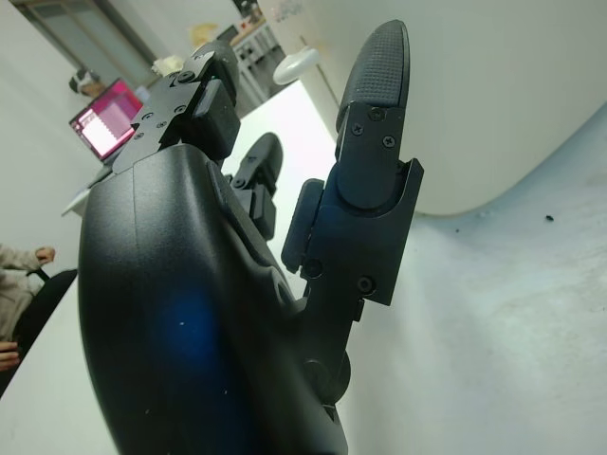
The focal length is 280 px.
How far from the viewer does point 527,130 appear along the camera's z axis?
13.9cm

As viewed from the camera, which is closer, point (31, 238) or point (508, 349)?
point (508, 349)

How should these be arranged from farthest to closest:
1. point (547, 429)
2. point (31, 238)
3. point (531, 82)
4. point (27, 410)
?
1. point (31, 238)
2. point (27, 410)
3. point (531, 82)
4. point (547, 429)

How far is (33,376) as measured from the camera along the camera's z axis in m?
0.409

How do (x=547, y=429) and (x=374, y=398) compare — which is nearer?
(x=547, y=429)

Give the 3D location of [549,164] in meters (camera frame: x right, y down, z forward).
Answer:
(0.140, -0.031, 0.153)

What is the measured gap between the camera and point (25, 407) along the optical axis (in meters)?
0.356

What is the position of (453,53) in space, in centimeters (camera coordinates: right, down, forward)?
(6.7, -7.1, 11.9)

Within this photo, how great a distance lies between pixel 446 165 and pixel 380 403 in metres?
0.119

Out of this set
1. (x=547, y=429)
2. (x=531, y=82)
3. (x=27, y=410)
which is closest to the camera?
(x=547, y=429)

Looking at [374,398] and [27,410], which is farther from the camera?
[27,410]

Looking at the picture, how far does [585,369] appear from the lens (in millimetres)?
96

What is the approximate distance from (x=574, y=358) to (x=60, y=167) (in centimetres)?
220.2

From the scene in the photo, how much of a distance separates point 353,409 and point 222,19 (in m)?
3.307

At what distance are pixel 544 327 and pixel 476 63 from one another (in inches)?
4.46

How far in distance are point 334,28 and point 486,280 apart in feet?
0.439

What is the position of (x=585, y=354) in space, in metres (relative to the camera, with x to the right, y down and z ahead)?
(0.105, 0.048, 0.098)

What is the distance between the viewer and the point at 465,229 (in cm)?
15.8

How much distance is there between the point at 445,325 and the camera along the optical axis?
0.133 m

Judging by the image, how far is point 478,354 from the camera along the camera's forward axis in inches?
4.66

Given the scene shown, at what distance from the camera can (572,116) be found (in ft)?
0.463

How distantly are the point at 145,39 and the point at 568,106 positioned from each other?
139.26 inches

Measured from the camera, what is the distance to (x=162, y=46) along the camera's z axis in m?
2.796
